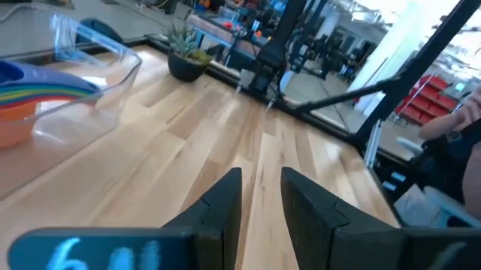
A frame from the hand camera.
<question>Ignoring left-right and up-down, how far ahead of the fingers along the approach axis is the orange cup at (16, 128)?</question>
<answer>141 millimeters</answer>
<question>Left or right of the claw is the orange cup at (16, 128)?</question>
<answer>left</answer>
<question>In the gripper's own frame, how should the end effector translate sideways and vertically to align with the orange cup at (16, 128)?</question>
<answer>left 246 millimeters / down 22 millimeters</answer>
